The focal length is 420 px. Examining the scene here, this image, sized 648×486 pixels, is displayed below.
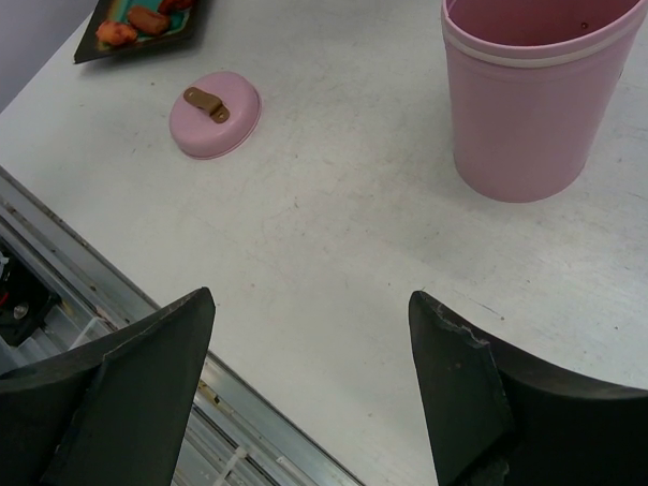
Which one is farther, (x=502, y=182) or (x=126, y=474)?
(x=502, y=182)

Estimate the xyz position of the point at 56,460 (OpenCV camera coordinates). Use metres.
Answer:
(-0.042, 0.034, 0.065)

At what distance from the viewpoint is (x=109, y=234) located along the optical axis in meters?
0.475

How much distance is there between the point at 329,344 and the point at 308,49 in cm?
34.2

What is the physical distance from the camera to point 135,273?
44.1 cm

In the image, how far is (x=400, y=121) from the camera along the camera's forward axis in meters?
0.409

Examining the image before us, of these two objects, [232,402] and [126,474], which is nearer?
[126,474]

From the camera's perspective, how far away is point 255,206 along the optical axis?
0.424 meters

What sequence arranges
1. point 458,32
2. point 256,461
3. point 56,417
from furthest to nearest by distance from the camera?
point 256,461, point 458,32, point 56,417

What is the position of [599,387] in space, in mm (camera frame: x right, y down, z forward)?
(45, 24, 67)

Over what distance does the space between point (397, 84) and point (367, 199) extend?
13.3 centimetres

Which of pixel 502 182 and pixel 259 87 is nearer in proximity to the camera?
pixel 502 182

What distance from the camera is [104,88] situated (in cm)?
59.4

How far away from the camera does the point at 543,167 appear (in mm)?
295

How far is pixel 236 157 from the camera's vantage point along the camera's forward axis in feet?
1.508

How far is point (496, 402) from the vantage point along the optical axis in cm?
7.5

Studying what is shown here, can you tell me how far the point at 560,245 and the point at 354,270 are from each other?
162mm

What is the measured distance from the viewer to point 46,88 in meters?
0.645

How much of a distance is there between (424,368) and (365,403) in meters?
0.204

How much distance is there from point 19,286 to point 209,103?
0.986 ft

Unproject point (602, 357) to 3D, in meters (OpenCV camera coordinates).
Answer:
(0.189, 0.078, 0.278)

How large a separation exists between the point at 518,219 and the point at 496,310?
7.8 centimetres

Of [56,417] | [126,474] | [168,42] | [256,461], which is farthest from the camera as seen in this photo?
[168,42]
